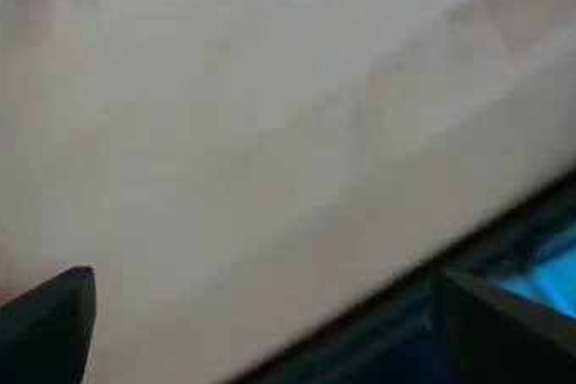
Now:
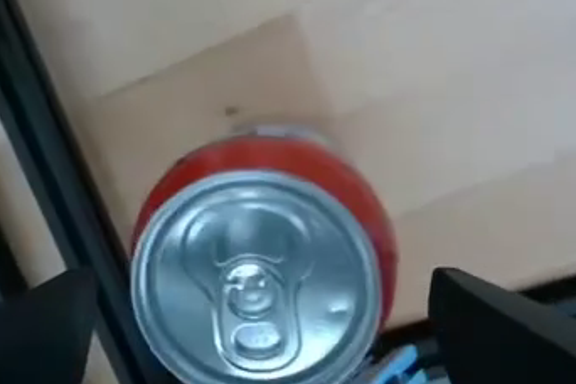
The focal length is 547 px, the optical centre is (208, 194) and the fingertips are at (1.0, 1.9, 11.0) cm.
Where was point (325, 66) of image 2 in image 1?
[9, 241]
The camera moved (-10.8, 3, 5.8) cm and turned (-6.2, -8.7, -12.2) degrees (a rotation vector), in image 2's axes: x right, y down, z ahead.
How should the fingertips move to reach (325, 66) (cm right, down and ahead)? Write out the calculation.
Match in image 1: (9, 241)
Lens distortion: small
Corrected for the turn = (9, 241) rotated by (6.2, 8.7, 12.2) degrees = (99, 149)
Shift in x = 99 − 325 = -226 px
Pixels from centre = 99 − 208 = -109 px
Depth = (focal length × move right − pixels from centre × move ahead) / shift = (547 × (-10.8) − (-109) × 5.8) / (-226) = (-5907.6 − (-632.2)) / (-226) = -5275.4 / (-226) = 23.3 cm
Right of the camera = (x − centre x) × depth / focal length = (325 − 208) × 23.3 / 547 = 5.0 cm
Down from the camera = (y − centre y) × depth / focal length = (66 − 194) × 23.3 / 547 = -5.5 cm
Offset = (right, down, depth) − fingertips = (5.0, -5.5, 23.3) − (1.0, 1.9, 11.0) = (4.0, -7.4, 12.3) cm
Between the fingers? no
